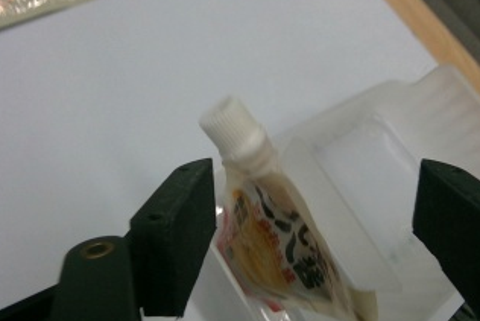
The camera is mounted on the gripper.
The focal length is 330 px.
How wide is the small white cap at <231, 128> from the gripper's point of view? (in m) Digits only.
0.017
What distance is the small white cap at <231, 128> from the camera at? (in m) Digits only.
0.112
